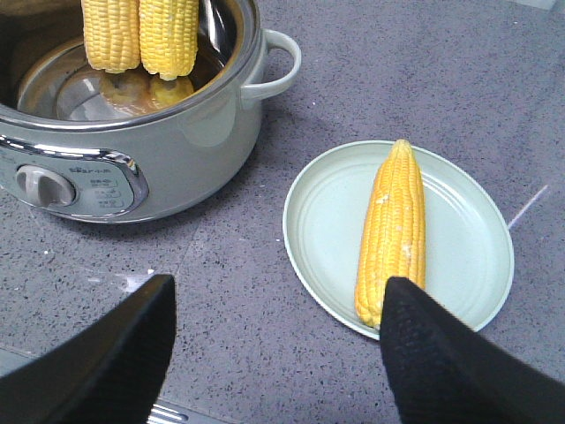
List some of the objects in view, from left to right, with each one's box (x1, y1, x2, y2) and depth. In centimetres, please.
1. gray electric cooking pot: [0, 0, 301, 223], 28.5 cm
2. yellow corn cob: [81, 0, 140, 73], 37.5 cm
3. yellow corn cob: [139, 0, 199, 80], 37.4 cm
4. light green plate: [282, 140, 514, 339], 38.5 cm
5. yellow corn cob: [355, 140, 426, 328], 34.7 cm

